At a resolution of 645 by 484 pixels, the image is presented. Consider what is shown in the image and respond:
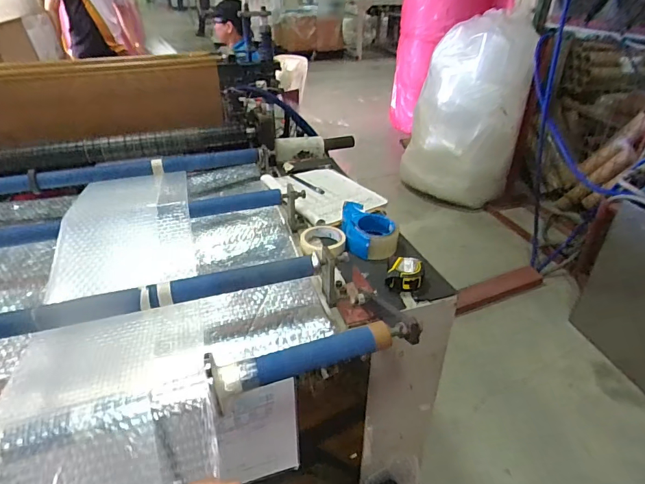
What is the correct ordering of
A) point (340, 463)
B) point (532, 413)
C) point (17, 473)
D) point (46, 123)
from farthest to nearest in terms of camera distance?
point (532, 413) → point (46, 123) → point (340, 463) → point (17, 473)

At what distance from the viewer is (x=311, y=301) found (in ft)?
2.38

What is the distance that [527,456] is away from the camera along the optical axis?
1261 mm

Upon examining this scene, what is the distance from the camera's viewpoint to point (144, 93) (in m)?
1.24

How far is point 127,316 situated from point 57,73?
3.032ft

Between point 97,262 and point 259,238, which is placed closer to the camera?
point 97,262

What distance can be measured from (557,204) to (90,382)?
2.32 meters

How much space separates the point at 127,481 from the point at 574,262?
1945 millimetres

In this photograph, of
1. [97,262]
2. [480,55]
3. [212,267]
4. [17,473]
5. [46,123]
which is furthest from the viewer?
[480,55]

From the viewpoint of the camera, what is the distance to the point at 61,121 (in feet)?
3.98

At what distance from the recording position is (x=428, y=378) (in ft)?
2.83

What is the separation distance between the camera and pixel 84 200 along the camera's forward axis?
86.0cm

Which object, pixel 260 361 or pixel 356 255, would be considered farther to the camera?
pixel 356 255

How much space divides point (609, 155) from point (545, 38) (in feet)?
2.31

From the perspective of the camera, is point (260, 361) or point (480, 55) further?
point (480, 55)

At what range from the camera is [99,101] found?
122.6cm

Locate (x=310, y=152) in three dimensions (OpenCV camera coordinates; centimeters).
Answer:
(-3.9, -28.0, 130.4)

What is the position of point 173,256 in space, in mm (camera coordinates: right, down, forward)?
(-260, 26, 728)

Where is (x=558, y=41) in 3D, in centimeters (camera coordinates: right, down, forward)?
(100.2, -85.2, 177.0)

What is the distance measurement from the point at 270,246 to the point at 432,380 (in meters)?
0.44

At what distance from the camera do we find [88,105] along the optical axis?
1.22 m

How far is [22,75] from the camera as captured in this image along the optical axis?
1139 mm

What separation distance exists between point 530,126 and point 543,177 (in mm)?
327
